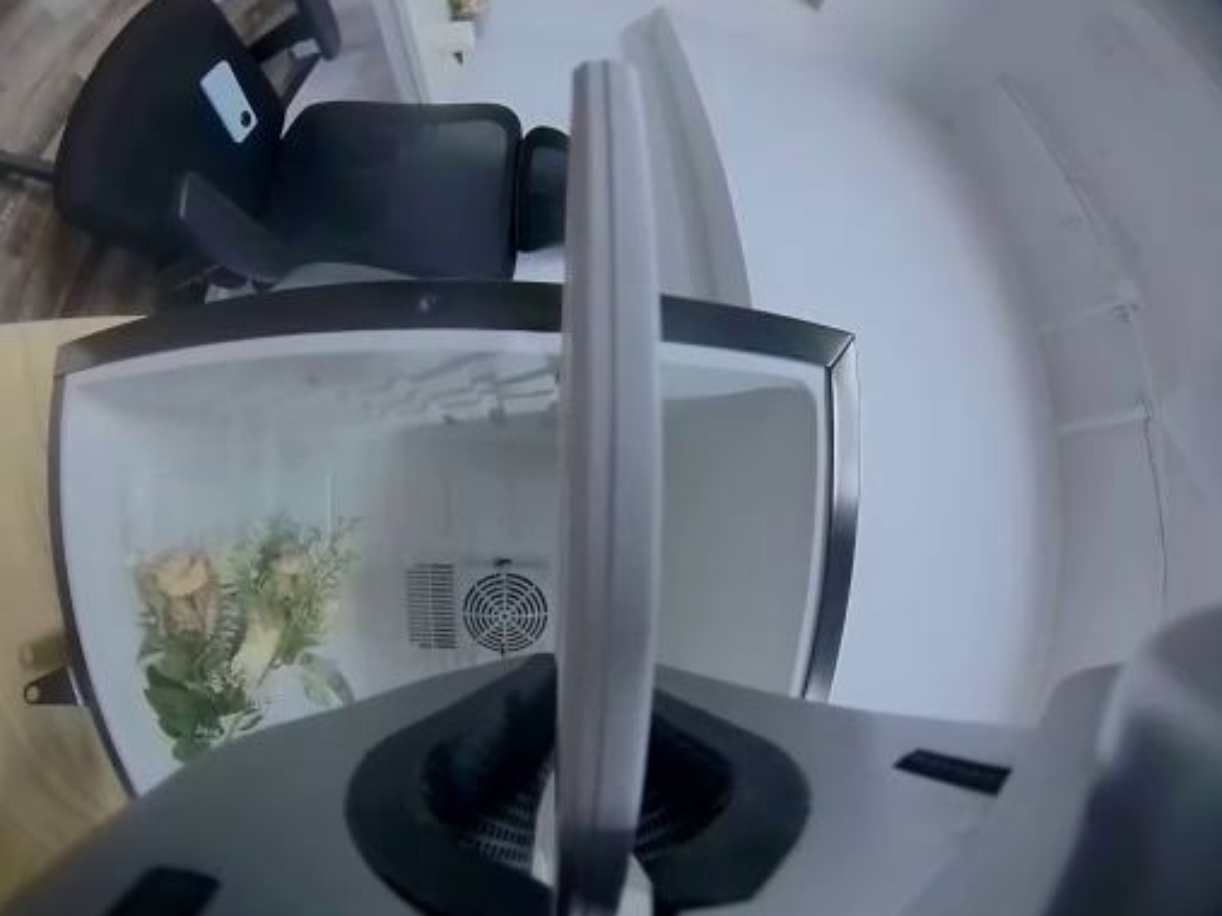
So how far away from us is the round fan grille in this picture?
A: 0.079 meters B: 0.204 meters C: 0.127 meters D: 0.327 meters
D
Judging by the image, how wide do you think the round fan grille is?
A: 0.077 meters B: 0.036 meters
A
